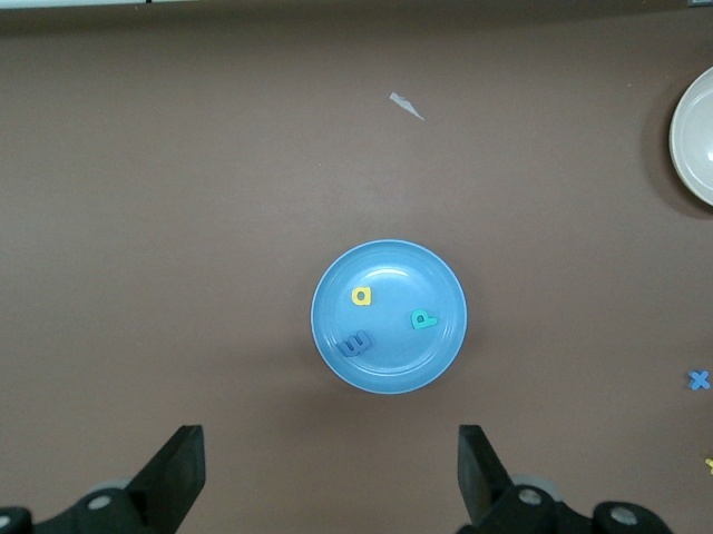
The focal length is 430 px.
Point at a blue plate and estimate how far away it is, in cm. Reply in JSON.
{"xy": [390, 312], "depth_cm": 56.5}
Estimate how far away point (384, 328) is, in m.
0.56
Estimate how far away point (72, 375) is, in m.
0.57
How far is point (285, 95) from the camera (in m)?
0.56
